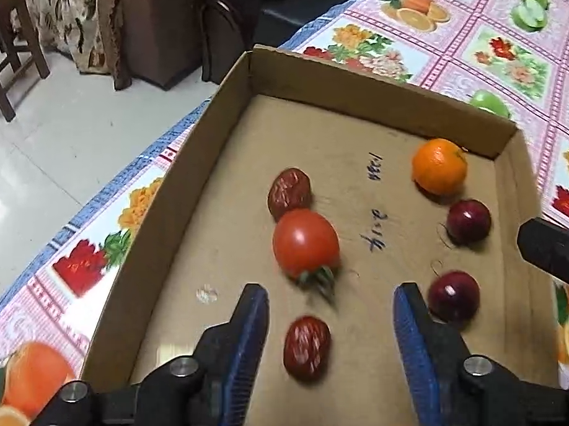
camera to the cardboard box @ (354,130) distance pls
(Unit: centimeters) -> I'd estimate 26.2 cm.
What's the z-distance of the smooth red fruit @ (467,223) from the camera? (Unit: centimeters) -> 21.1 cm.
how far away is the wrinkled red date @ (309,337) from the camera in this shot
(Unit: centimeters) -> Roughly 16.0 cm from the viewpoint.
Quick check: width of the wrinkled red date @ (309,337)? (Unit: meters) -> About 0.020 m across.
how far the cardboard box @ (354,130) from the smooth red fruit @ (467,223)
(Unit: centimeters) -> approx 10.1 cm
